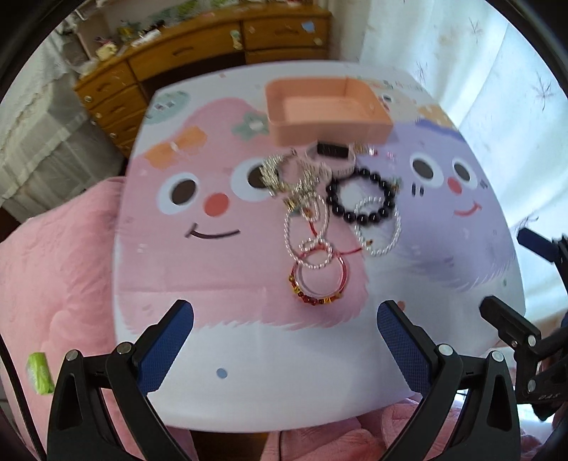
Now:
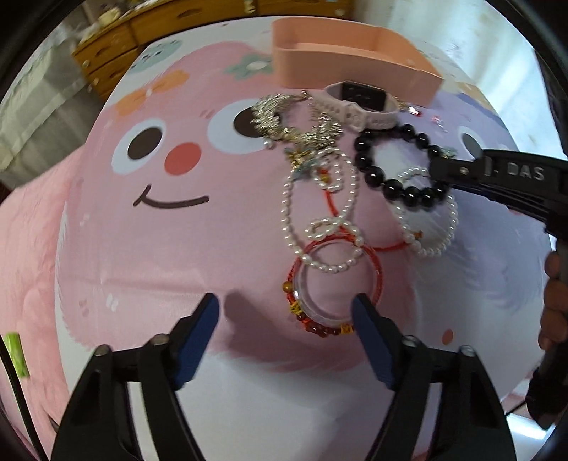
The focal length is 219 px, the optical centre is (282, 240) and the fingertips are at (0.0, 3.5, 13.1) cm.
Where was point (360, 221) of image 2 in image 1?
[331, 236]
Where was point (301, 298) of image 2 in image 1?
[299, 284]
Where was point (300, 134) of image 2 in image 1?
[292, 187]
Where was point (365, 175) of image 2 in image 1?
[333, 209]
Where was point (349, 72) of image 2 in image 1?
[322, 131]
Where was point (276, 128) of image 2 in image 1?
[276, 183]
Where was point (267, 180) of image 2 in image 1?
[274, 217]
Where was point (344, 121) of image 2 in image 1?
[319, 173]
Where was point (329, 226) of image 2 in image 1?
[312, 243]
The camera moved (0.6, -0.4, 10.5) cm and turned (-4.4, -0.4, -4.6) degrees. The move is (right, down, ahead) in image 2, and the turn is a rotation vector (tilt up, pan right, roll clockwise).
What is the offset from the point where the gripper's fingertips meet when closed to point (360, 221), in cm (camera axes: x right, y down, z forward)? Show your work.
Same point in image 1: (331, 236)
Lens distortion: too large to triangulate
Depth by eye ≈ 14.4 cm
Right of the camera ≈ 5.4 cm
Down from the camera ≈ -1.4 cm
Offset = (right, down, depth) - fingertips = (5.4, -1.4, 14.4) - (0.0, 3.5, 13.1) = (5.4, -4.9, 1.3) cm
Between the fingers? no
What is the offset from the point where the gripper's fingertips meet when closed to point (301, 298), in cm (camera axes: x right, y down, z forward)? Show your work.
Same point in image 1: (299, 284)
Lens distortion: small
Corrected for the turn = (299, 284) rotated by (4.4, 0.4, 4.6) degrees = (297, 268)
Parallax in y = 268 - 298 = -30 px
Pixels from centre = 268 - 240 = 28 px
Depth = (focal length × move down - pixels from centre × move ahead) / parallax = (219 × (-0.4) - 28 × 10.5) / (-30) = (-87.6 - 294) / (-30) = -381.6 / (-30) = 12.7 cm
Right of the camera = (x - centre x) × depth / focal length = (301 - 282) × 12.7 / 219 = 1.1 cm
Down from the camera = (y - centre y) × depth / focal length = (298 - 240) × 12.7 / 219 = 3.4 cm
Offset = (right, down, depth) - fingertips = (1.1, 3.4, 12.7) - (0.0, 3.5, 13.1) = (1.1, -0.1, -0.4) cm
Between the fingers? yes
